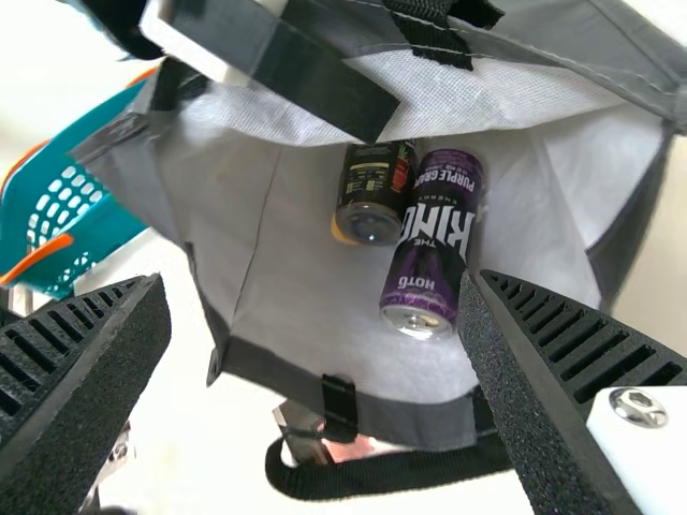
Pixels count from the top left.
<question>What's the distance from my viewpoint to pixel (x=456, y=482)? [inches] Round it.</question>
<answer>about 11 in</answer>
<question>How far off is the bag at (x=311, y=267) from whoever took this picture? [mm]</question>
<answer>about 340 mm</answer>
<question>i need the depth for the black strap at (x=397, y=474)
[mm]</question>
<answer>about 282 mm</answer>
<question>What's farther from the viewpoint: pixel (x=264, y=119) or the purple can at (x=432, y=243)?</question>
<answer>the purple can at (x=432, y=243)</answer>
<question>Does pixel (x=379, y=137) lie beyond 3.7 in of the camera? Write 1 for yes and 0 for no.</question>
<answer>1</answer>
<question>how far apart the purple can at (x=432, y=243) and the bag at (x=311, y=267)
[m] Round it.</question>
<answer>about 0.10 m</answer>
